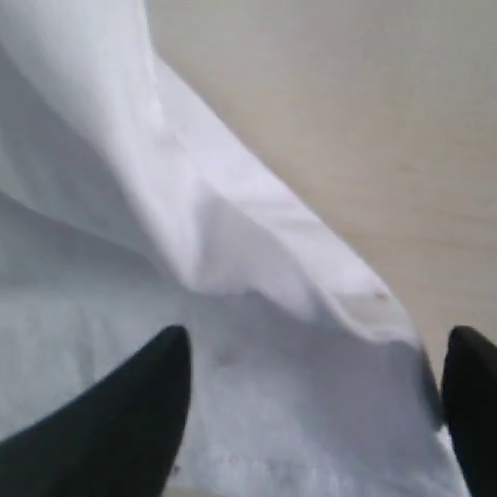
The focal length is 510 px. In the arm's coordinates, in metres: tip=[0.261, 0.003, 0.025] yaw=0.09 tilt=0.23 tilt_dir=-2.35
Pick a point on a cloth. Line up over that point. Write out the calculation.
Cloth: at (140, 222)
Spot straight below the gripper: (333, 306)
Offset right in the picture: about -0.054 m
Offset up in the picture: about 0.019 m
Picture right, in the arm's axes = (cos(yaw), sin(yaw)) = (cos(0.09), sin(0.09)) = (0.996, 0.090)
Picture up, in the arm's axes = (-sin(yaw), cos(yaw)) = (-0.090, 0.996)
Move = offset right * picture right + offset up * picture up = -0.054 * (0.996, 0.090) + 0.019 * (-0.090, 0.996) = (-0.055, 0.014) m
New position = tip + move = (0.261, 0.003) + (-0.055, 0.014) = (0.206, 0.017) m
Length of the move = sqrt((-0.055)^2 + 0.014^2) = 0.057 m
Lined up before moving (within 0.02 m)? 0.057 >= 0.02, so no
